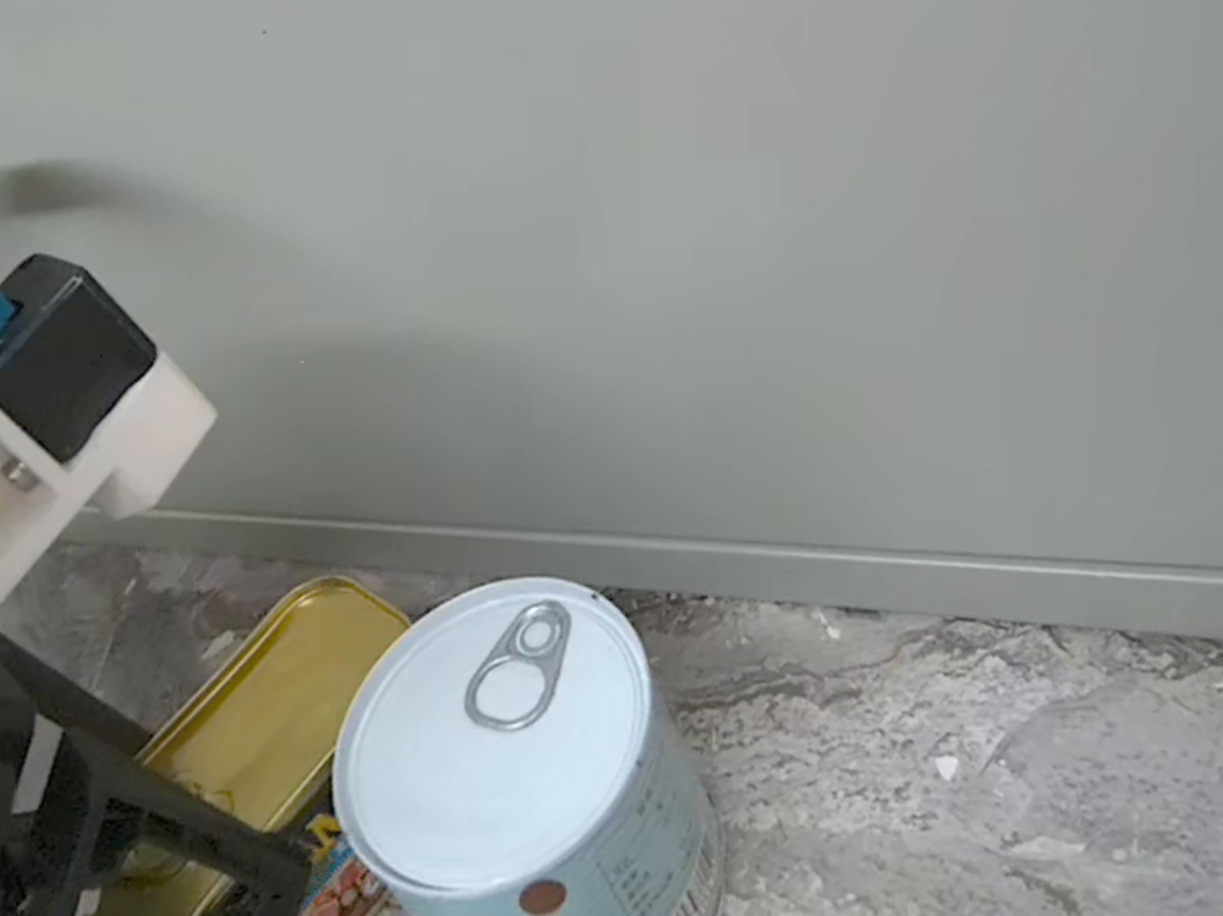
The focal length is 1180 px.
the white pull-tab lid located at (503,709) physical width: 7.3 cm
